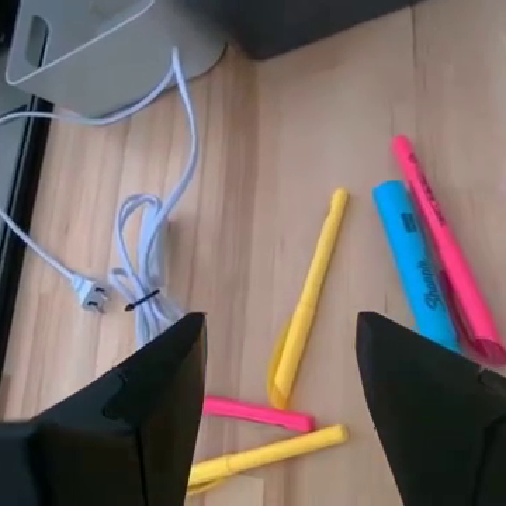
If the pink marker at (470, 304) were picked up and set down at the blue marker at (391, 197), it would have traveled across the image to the left.
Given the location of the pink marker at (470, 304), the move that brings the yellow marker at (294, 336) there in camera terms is 80 mm to the right, 24 mm up and 49 mm back.
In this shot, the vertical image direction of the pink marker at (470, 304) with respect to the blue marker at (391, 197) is down.
